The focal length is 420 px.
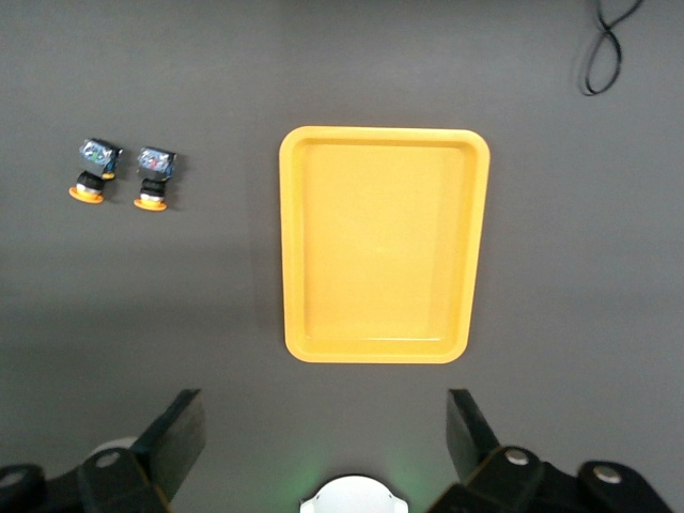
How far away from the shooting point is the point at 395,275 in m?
0.598

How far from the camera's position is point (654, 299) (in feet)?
2.011

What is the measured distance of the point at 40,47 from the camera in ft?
1.667

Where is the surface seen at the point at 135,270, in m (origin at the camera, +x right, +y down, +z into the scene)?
(-0.305, 0.019, 0.598)

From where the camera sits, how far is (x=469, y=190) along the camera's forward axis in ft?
1.794

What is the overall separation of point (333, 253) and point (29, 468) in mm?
493

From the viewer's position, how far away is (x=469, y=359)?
0.644 metres

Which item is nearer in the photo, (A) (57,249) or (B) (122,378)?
(A) (57,249)

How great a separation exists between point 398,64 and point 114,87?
0.360 meters

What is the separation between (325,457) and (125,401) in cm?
34.3

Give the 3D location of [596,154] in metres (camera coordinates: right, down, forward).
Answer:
(0.337, -0.139, 0.548)

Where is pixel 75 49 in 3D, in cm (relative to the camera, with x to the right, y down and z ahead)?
(-33.5, -25.9, 50.9)

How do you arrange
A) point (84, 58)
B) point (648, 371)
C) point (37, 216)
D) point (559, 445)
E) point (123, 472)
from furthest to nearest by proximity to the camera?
point (559, 445)
point (648, 371)
point (37, 216)
point (84, 58)
point (123, 472)

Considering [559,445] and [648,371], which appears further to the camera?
[559,445]

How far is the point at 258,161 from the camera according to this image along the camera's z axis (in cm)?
55.1

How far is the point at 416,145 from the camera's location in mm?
540

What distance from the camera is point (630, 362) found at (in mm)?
647

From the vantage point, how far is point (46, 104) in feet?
1.734

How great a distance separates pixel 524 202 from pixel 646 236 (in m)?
0.188

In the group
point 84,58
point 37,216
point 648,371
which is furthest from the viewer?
point 648,371

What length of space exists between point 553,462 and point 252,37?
0.808 metres

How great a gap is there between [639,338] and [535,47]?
46.1 centimetres

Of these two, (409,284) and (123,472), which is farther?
(409,284)
